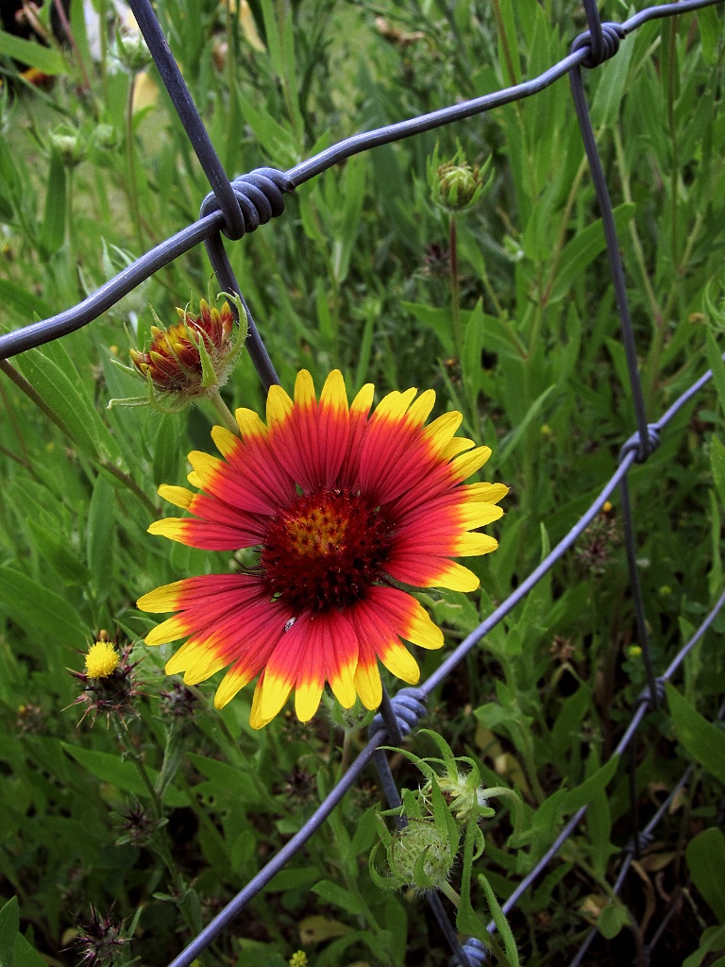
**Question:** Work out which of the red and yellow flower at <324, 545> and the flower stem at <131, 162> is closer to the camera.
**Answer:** the red and yellow flower

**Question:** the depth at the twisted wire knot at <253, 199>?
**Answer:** 19.5 centimetres

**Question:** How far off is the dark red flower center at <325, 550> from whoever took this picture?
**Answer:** 21.0 centimetres

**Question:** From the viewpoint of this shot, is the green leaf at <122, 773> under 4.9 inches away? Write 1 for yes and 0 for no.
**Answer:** 0

